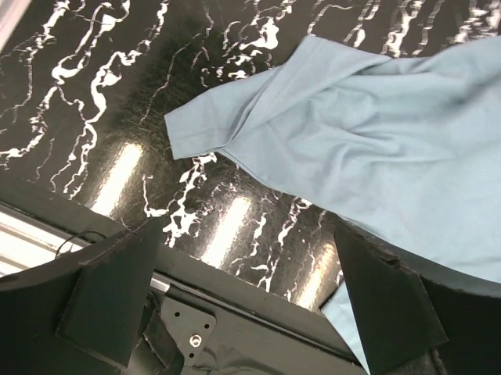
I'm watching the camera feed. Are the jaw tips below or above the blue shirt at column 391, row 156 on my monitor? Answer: below
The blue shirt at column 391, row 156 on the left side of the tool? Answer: no
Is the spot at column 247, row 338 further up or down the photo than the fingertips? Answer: down
